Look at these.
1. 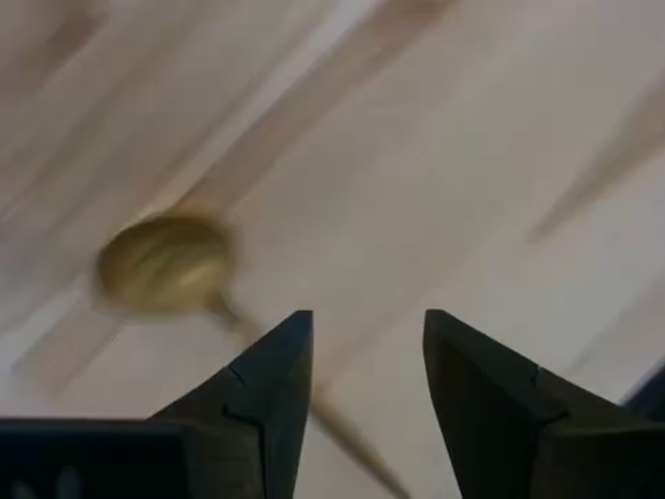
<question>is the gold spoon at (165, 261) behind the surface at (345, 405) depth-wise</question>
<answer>no</answer>
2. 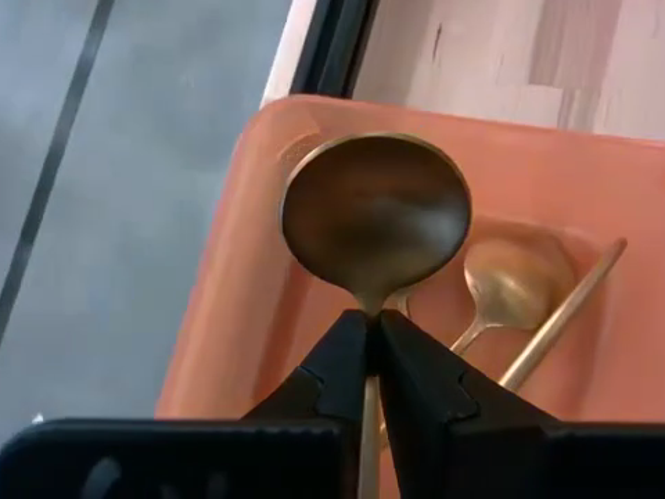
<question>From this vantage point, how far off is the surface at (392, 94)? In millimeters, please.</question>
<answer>approximately 191 mm</answer>
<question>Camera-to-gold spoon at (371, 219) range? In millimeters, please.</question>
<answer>approximately 102 mm</answer>
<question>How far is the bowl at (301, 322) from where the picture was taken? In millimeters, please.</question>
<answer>approximately 182 mm</answer>
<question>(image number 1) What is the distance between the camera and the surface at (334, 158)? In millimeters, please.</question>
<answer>approximately 143 mm</answer>
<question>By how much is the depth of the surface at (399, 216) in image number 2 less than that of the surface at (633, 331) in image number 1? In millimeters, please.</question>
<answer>114 mm</answer>
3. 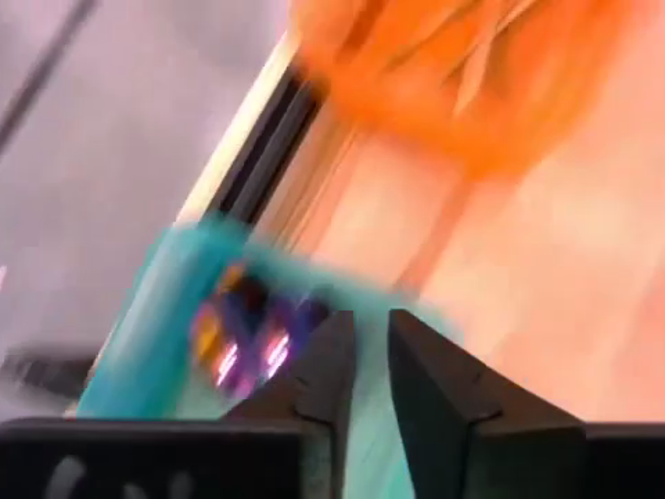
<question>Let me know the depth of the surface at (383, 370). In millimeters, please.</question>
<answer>approximately 210 mm</answer>
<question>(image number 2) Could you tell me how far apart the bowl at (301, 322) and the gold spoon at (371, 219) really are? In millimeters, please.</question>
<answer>approximately 90 mm</answer>
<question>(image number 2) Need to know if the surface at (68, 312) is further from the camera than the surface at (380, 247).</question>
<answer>yes</answer>
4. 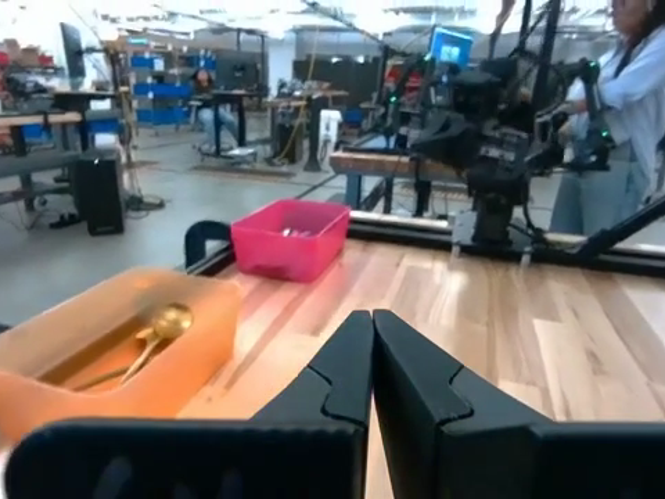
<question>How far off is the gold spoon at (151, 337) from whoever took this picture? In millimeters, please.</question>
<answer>approximately 431 mm</answer>
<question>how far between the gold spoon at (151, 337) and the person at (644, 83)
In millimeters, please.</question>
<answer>approximately 1849 mm</answer>
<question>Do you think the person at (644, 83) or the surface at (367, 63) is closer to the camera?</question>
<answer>the person at (644, 83)</answer>
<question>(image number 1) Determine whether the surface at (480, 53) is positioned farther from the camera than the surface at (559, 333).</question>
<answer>no</answer>
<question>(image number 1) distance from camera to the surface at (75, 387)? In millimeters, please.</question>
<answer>approximately 141 mm</answer>
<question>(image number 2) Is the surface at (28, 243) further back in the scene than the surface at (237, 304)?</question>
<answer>yes</answer>
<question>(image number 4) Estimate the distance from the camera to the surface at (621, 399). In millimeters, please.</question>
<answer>approximately 390 mm</answer>
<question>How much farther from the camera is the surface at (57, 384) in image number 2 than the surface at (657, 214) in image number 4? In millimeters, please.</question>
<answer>396 mm</answer>
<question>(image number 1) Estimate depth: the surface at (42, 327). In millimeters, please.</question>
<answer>approximately 132 mm</answer>
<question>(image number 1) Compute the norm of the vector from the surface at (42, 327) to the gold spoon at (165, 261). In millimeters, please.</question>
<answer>approximately 41 mm</answer>
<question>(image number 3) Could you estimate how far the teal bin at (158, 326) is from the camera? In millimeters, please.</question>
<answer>approximately 192 mm</answer>
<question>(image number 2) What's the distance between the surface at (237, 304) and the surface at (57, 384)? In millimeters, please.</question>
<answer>approximately 1120 mm</answer>
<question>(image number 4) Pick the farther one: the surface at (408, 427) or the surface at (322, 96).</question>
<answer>the surface at (322, 96)</answer>
